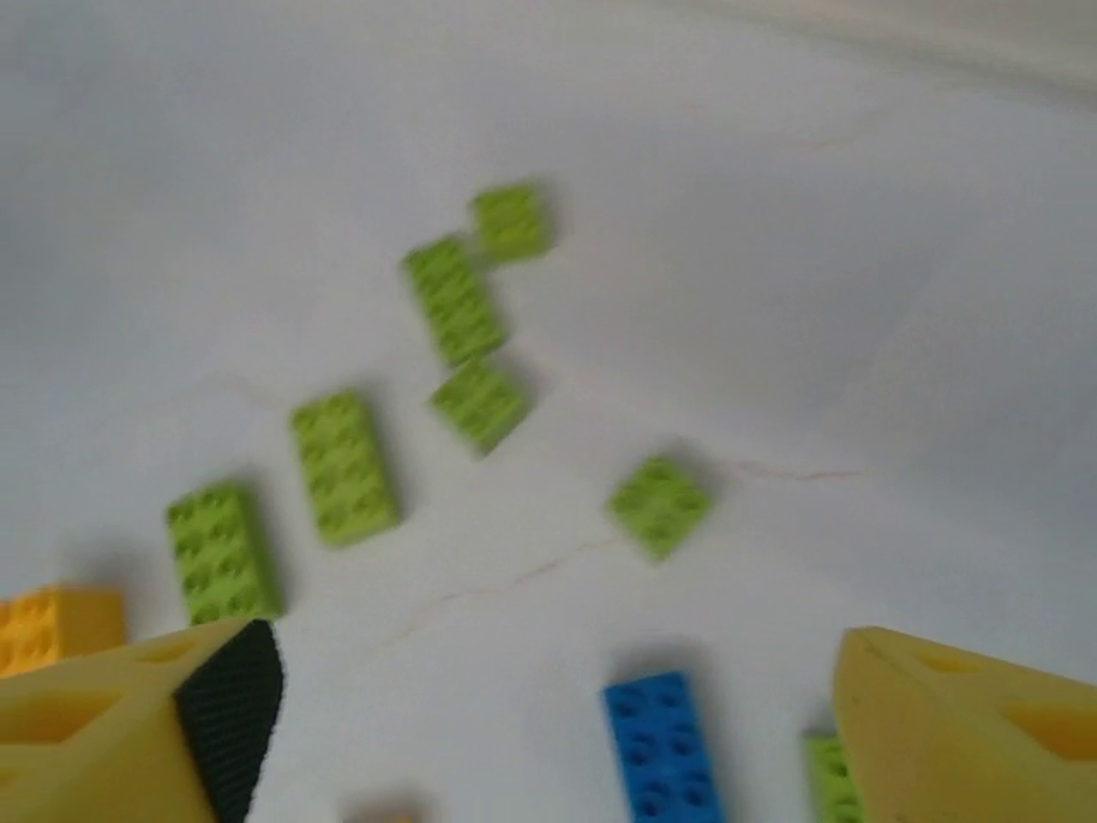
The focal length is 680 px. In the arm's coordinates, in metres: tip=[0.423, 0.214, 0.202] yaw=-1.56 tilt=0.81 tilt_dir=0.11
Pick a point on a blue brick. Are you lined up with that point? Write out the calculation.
Blue brick: pixel (665, 744)
Going straight down, the gripper lands at: (598, 652)
Offset right in the image ≈ 0.024 m
Offset up in the image ≈ -0.031 m
Image right, in the arm's axes = (cos(yaw), sin(yaw)) = (cos(-1.56), sin(-1.56)) = (0.011, -1.000)
Image up, in the arm's axes = (-sin(yaw), cos(yaw)) = (1.000, 0.011)
Move = offset right × image right + offset up × image up = 0.024 × (0.011, -1.000) + (-0.031) × (1.000, 0.011) = (-0.031, -0.024) m
Goal = tip + move = (0.423, 0.214) + (-0.031, -0.024) = (0.392, 0.190) m
Length of the move = √((-0.031)² + (-0.024)²) = 0.039 m
Lined up (within 0.02 m)? 0.039 ≥ 0.02, so no
